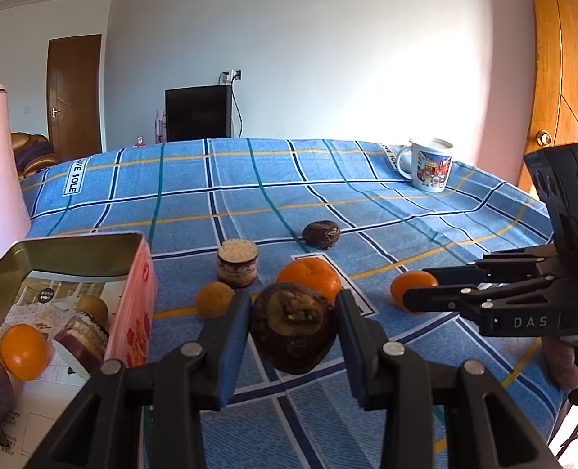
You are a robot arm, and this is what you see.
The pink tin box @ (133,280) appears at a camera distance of 151 millimetres.
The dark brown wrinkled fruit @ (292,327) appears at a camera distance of 105 millimetres.
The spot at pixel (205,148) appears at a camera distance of 445 millimetres.
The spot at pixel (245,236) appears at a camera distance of 292 millimetres.
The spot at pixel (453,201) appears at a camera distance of 458 millimetres.
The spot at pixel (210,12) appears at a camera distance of 1508 millimetres.
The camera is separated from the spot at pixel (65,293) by 178 millimetres.
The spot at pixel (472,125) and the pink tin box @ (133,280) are 1309 millimetres apart.
